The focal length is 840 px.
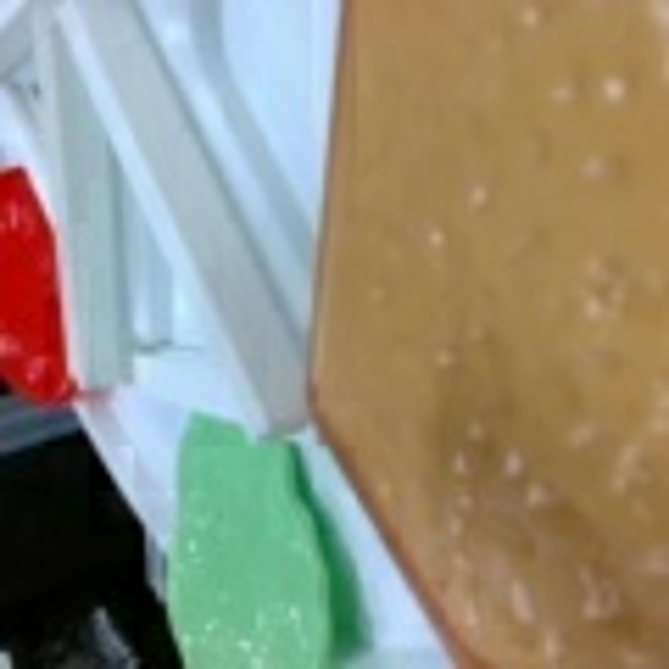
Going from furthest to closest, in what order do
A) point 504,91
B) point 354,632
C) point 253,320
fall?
point 354,632 → point 253,320 → point 504,91

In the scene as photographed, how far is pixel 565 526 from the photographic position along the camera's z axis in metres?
0.07

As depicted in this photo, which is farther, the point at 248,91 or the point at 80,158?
the point at 80,158

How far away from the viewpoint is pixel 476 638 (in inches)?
3.26

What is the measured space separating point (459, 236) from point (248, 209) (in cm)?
6.3

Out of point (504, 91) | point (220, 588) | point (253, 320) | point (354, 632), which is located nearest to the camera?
point (504, 91)

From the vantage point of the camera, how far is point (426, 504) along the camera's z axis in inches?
3.45

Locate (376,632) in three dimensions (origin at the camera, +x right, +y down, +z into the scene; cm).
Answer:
(0.3, 4.7, 14.7)

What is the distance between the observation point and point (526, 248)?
0.212ft

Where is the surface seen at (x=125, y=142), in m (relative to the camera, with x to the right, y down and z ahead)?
(-0.036, -0.034, 0.130)

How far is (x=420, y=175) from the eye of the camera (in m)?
0.08

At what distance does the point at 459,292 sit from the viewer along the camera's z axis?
7.4 centimetres

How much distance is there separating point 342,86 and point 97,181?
0.09 m

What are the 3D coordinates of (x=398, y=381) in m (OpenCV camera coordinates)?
(0.004, 0.002, 0.089)

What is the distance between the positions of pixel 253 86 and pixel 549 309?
0.08 meters

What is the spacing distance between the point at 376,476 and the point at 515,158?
4.7cm

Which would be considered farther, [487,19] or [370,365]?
[370,365]

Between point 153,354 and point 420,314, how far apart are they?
117 millimetres

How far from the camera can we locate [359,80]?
86 mm

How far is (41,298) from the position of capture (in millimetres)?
223

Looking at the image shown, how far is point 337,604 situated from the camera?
0.15m

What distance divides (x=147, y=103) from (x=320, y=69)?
0.04 m

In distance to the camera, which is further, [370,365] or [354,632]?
[354,632]
